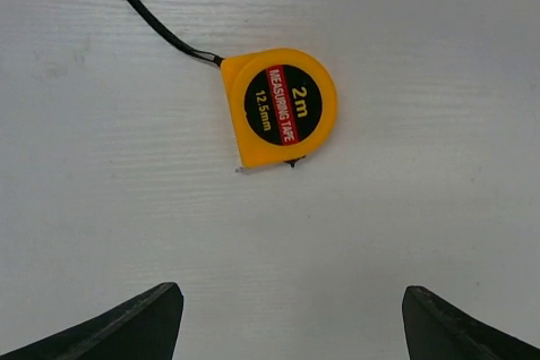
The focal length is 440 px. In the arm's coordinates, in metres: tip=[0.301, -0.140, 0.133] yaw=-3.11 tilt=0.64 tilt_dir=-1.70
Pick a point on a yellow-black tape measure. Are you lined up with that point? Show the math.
Yellow-black tape measure: at (280, 106)
Spot straight below the gripper: (275, 223)
Gap right in the image ≈ 0.003 m
Gap up in the image ≈ 0.065 m
Image right, in the arm's axes = (cos(yaw), sin(yaw)) = (cos(-3.11), sin(-3.11)) = (-1.000, -0.032)
Image up, in the arm's axes = (-sin(yaw), cos(yaw)) = (0.032, -1.000)
Move = gap right × image right + gap up × image up = 0.003 × (-1.000, -0.032) + 0.065 × (0.032, -1.000) = (-0.001, -0.065) m
Target = tip + move = (0.301, -0.140) + (-0.001, -0.065) = (0.300, -0.205) m
Length of the move = √((-0.001)² + (-0.065)²) = 0.065 m
Lined up (within 0.02 m)? 0.065 ≥ 0.02, so no
